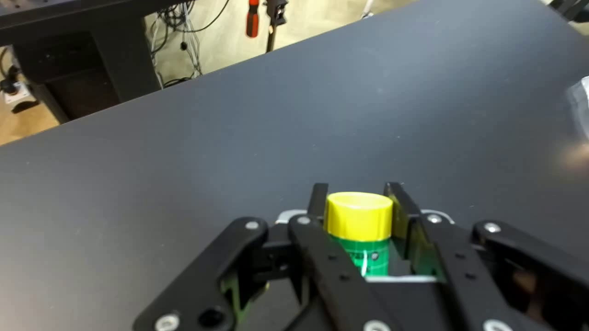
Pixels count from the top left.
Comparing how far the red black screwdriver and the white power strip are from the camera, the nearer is the red black screwdriver.
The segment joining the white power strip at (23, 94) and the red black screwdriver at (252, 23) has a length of 94 centimeters.
